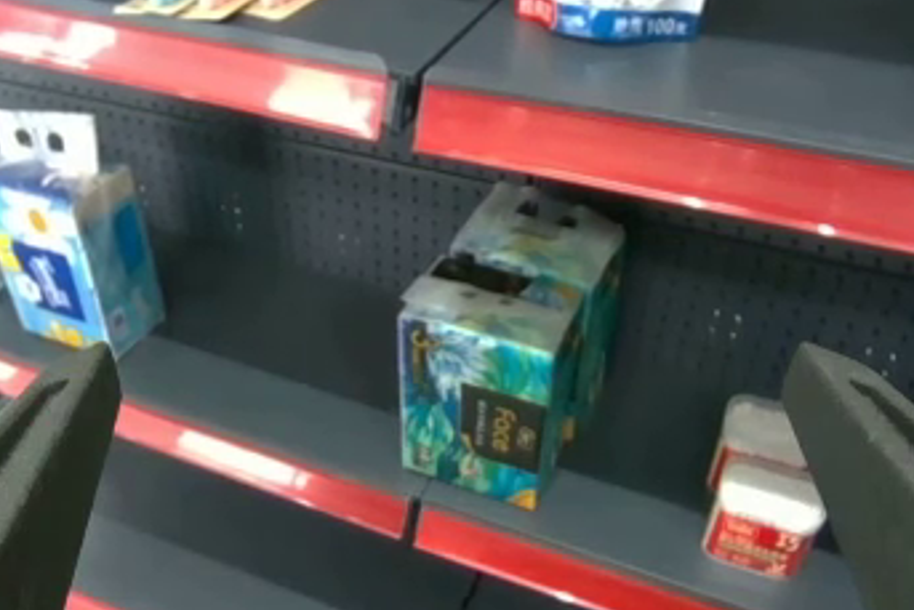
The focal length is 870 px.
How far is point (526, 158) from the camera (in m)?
0.507
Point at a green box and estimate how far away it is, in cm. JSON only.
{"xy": [504, 355], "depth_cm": 67.6}
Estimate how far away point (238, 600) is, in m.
1.155
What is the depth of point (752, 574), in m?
0.734
